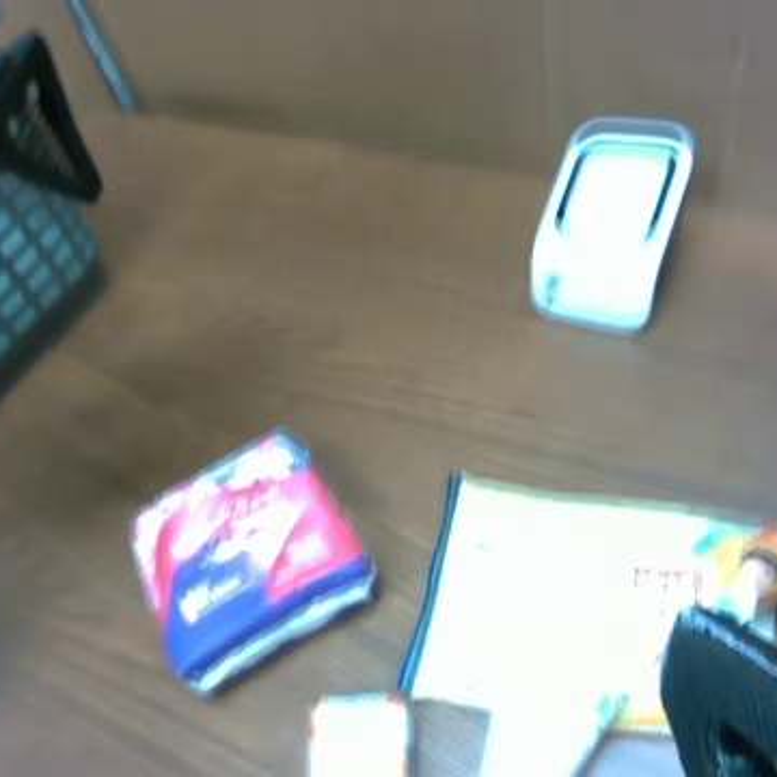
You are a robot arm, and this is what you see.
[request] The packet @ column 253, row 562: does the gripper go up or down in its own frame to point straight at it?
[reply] down
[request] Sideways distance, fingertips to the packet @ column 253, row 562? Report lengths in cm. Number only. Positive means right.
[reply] -4.4
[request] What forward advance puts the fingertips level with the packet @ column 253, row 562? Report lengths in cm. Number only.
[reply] 27.2
